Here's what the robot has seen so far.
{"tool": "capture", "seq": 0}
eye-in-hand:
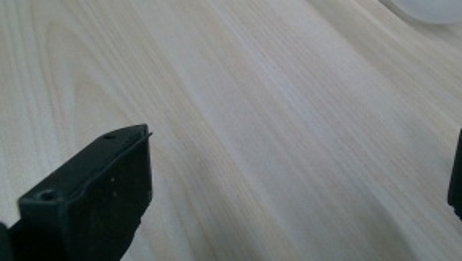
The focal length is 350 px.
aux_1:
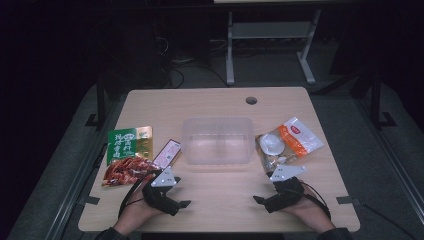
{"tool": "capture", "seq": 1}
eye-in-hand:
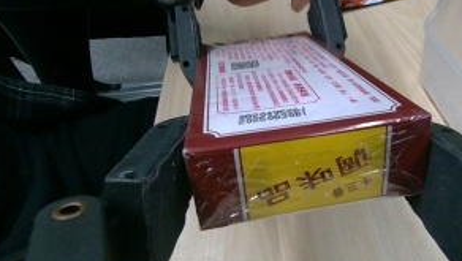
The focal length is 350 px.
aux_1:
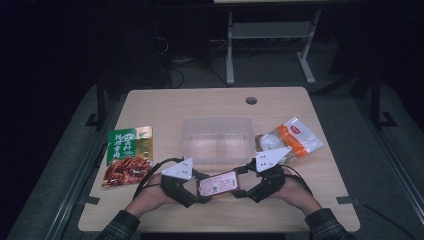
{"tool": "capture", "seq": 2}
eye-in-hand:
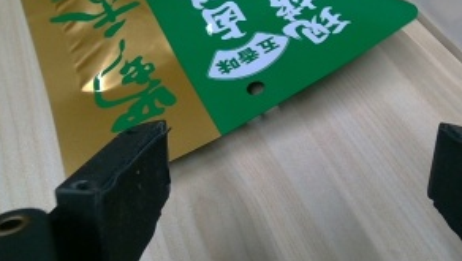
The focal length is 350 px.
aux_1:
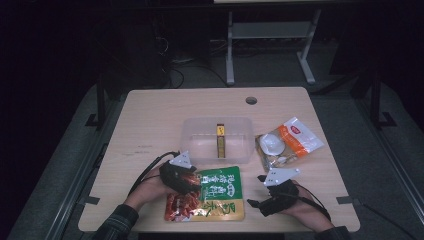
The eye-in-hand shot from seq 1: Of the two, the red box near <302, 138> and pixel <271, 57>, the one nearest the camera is the red box near <302, 138>.
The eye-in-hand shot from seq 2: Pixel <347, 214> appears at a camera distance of 13.1 cm.
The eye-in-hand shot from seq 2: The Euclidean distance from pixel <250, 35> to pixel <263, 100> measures 3.6 cm.
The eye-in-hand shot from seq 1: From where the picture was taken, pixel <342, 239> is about 18.6 cm away.
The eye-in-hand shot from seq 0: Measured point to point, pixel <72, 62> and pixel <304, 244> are 12.9 cm apart.
